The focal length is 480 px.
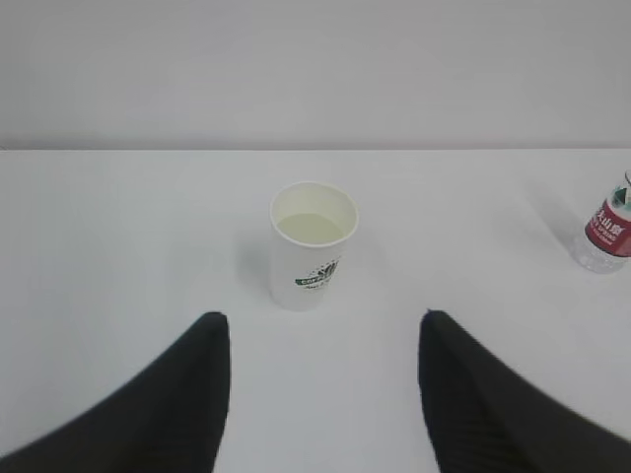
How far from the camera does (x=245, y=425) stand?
1.368 ft

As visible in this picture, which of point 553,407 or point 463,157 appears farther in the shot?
point 463,157

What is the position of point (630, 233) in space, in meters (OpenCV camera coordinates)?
(0.358, 0.014, 0.556)

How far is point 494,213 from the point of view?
0.68 meters

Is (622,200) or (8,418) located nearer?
(8,418)

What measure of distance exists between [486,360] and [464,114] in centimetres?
71.0

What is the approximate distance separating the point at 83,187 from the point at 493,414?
2.029 feet

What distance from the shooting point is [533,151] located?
2.663ft

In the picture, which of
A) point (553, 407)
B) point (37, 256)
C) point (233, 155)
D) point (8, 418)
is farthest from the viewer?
point (233, 155)

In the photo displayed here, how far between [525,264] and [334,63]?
1.180 ft

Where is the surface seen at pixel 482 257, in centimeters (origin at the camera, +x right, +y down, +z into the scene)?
(21.0, 4.7, 61.2)

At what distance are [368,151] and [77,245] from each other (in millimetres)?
430

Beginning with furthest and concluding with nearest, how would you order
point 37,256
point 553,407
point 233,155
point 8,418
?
point 233,155, point 37,256, point 8,418, point 553,407

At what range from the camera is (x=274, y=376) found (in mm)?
454

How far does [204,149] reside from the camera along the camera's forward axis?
0.73 m

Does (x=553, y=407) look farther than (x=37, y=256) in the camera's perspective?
No

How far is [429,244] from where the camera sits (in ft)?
2.03

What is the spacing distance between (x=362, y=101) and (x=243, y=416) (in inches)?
18.18

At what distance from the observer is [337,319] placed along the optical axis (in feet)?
1.68

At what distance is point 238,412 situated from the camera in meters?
0.42

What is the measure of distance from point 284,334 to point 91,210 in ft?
0.92

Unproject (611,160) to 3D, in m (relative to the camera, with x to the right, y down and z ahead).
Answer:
(0.500, -0.102, 0.826)

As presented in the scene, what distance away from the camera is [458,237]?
0.64 m
